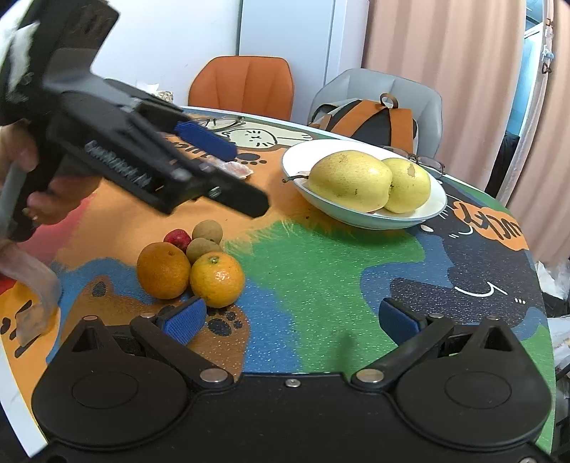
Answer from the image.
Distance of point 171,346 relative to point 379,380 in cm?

5.8

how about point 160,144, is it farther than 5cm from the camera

yes

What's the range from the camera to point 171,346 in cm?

6.8

